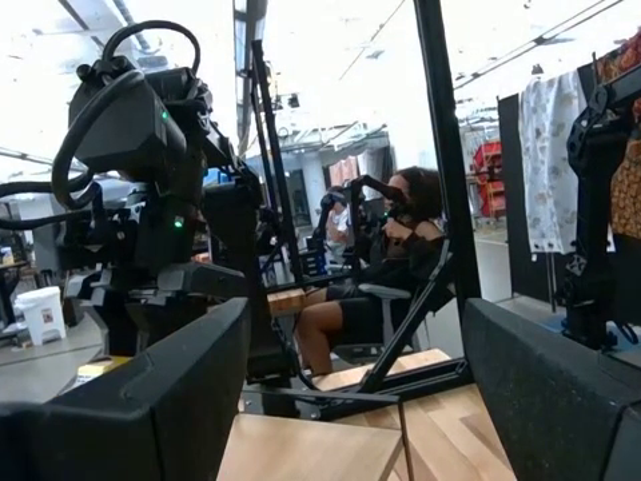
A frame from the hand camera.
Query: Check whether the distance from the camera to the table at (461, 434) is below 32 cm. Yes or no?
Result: No
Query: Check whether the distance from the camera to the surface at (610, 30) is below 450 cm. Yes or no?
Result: Yes
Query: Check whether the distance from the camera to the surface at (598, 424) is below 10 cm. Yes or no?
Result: Yes
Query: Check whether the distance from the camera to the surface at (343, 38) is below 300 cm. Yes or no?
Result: No
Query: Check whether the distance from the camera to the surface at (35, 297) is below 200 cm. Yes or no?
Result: No
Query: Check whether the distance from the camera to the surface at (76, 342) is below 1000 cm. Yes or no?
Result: Yes
